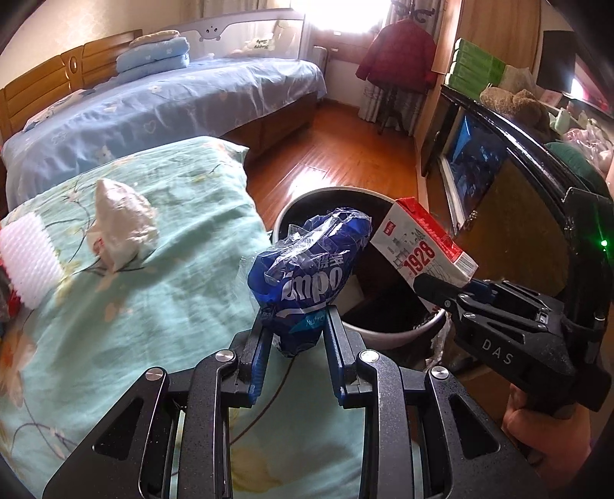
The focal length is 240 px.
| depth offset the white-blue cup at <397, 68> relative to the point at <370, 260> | not in frame |
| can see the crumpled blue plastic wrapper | yep |
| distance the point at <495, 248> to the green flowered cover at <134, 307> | 53.3 centimeters |
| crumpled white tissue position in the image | <123, 227> |
